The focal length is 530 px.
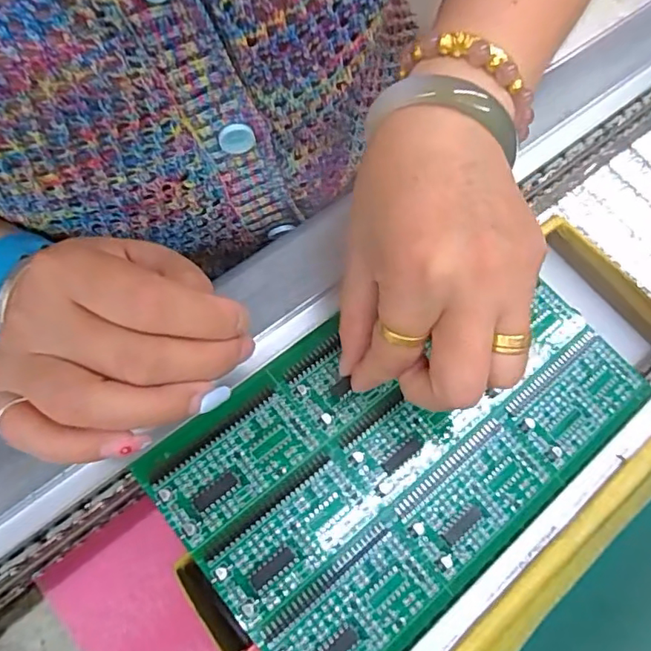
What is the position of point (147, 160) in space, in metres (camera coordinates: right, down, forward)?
(-0.082, -0.076, 0.258)

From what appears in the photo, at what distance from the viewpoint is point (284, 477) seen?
22.7 centimetres

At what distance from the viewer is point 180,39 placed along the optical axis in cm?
22.3

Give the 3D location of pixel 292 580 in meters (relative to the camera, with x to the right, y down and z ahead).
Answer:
(-0.013, 0.102, 0.210)

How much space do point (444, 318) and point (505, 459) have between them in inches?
3.53

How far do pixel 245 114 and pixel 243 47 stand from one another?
0.031m

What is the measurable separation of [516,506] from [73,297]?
0.192 meters

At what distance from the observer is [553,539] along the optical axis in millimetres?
212

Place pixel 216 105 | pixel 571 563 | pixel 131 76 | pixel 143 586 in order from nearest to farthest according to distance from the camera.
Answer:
1. pixel 571 563
2. pixel 131 76
3. pixel 216 105
4. pixel 143 586

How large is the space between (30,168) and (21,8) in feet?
0.216

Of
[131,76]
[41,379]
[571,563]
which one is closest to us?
[41,379]

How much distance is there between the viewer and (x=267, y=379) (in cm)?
24.3

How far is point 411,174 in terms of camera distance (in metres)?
0.186

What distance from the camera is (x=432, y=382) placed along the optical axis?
7.46 inches

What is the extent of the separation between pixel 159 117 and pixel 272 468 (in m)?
0.159

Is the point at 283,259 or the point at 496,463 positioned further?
the point at 283,259

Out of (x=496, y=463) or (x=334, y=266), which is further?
(x=334, y=266)

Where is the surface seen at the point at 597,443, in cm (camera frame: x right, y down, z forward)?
(12.6, 5.4, 23.5)

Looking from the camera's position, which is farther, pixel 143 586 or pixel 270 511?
pixel 143 586

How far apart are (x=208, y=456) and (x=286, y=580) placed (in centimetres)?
6.0

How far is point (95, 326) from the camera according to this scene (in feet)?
0.585

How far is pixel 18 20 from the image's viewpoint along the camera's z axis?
0.197m

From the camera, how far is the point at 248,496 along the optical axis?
8.77 inches
